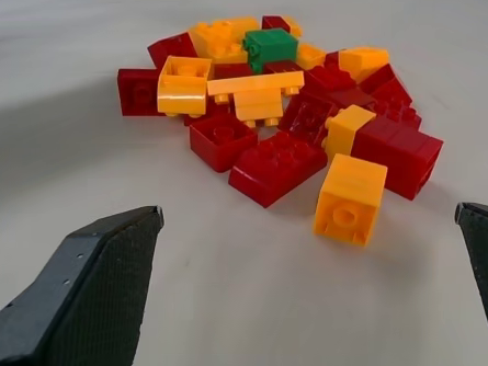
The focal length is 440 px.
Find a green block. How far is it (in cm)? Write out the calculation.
Pixel: (272, 45)
Endpoints: (248, 54), (296, 38)
Apparent size = sqrt((296 - 248)**2 + (54 - 38)**2) = 51 px
Actual size ~ 4.2 cm
Depth = focal length * actual size / apparent size = 440 * 4.2 / 51 = 36.2 cm
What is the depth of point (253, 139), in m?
0.26
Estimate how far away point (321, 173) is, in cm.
27.4
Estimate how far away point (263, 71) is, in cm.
34.4
